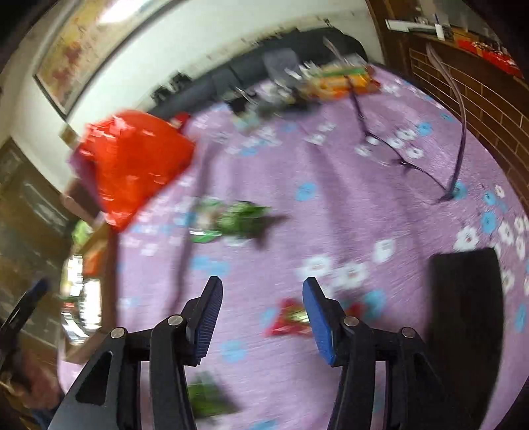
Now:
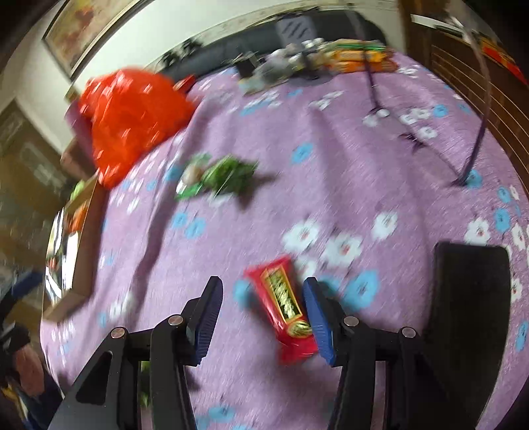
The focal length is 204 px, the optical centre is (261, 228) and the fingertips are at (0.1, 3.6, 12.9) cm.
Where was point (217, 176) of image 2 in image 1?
[232, 221]
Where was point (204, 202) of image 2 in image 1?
[223, 245]
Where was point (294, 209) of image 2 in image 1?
[306, 245]
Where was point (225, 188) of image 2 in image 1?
[241, 231]
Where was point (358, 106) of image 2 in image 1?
[350, 136]
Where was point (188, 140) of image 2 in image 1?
[195, 184]
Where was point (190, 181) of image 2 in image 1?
[207, 226]
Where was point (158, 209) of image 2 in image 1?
[175, 251]
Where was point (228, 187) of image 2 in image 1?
[244, 230]
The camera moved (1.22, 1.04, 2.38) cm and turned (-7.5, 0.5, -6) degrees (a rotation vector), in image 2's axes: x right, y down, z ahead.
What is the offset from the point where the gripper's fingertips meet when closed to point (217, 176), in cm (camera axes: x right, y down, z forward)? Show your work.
Match in image 1: (232, 221)
Lens distortion: too large to triangulate
Depth by eye ≈ 16.6 cm
Right of the camera ≈ -3.8 cm
Down from the camera ≈ -4.4 cm
From the fingertips = (right, down, depth) − fingertips = (-3.8, -4.4, 16.6) − (0.1, 3.6, 12.9) = (-3.9, -8.0, 3.7) cm
Would the fingertips close on that exact spot? no
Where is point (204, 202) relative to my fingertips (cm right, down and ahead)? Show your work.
Match in image 1: (223, 245)
Lens distortion: small
Without the rotation = (223, 245) rotated by (7.5, -0.5, 6) degrees = (221, 214)
Shift in x = 221 − 204 = 17 px
Pixels from centre = 221 − 261 = -40 px
Depth = (focal length × move right − pixels from centre × move ahead) / shift = (204 × 1.22 − (-40) × 2.38) / 17 = (248.88 − (-95.2)) / 17 = 344.08 / 17 = 20.2 cm
Right of the camera ≈ -5.8 cm
Down from the camera ≈ -2.6 cm
From the fingertips = (right, down, depth) − fingertips = (-5.8, -2.6, 20.2) − (0.1, 3.6, 12.9) = (-5.9, -6.2, 7.3) cm
Would the fingertips close on that exact spot? no
